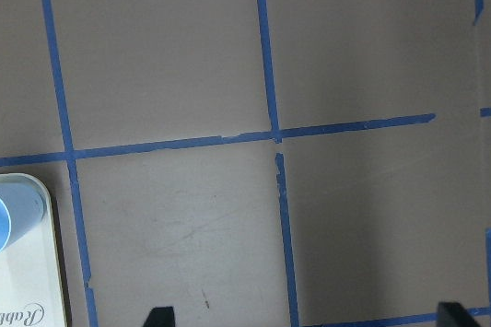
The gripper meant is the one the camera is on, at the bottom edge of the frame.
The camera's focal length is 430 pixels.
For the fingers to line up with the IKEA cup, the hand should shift 27.2 cm left.
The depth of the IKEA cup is 42.0 cm.
